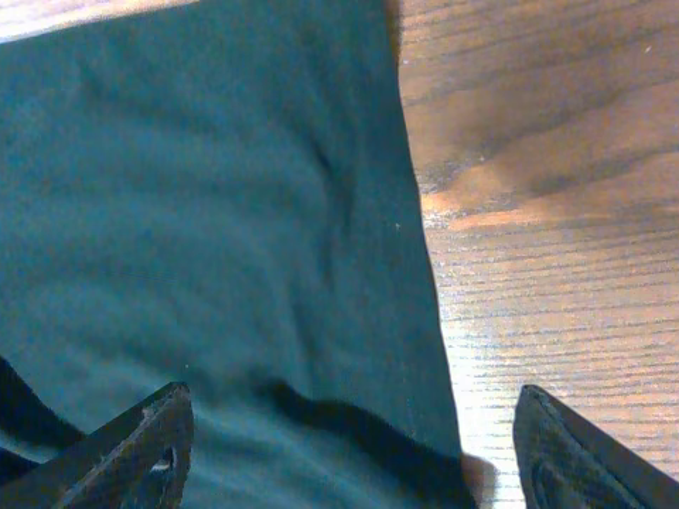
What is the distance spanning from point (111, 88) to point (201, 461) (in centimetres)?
19.2

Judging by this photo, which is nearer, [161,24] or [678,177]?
[678,177]

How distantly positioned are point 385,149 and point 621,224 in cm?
9.6

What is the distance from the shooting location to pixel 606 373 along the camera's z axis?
0.173m

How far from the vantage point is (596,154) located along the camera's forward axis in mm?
170

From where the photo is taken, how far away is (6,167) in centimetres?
25.6

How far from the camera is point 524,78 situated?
177mm

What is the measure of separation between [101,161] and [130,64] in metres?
0.051

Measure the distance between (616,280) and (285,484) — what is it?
0.168 meters

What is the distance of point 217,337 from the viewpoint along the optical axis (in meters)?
0.222

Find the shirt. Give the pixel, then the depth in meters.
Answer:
(190, 212), 0.223 meters

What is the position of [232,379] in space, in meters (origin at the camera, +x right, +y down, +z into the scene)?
(-0.050, 0.060, 0.220)

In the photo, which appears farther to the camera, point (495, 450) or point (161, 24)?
point (161, 24)

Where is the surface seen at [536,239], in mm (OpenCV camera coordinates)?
(78, -6, 178)

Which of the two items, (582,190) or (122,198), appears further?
(122,198)

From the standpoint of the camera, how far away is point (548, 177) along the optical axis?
0.176m

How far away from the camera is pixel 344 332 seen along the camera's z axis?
0.203m

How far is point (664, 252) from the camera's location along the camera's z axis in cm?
16.5
